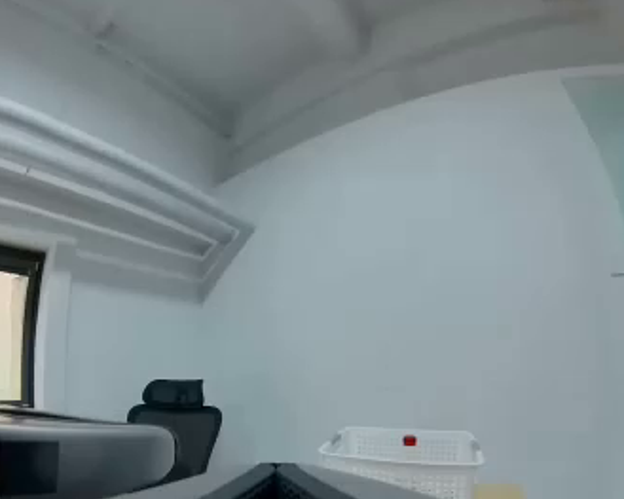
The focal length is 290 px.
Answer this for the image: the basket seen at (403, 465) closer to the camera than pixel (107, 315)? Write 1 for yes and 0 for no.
1

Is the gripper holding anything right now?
No, it doesn't appear to be holding anything.

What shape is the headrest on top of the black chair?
A rounded rectangle

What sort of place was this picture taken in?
An indoor room with plain pale walls

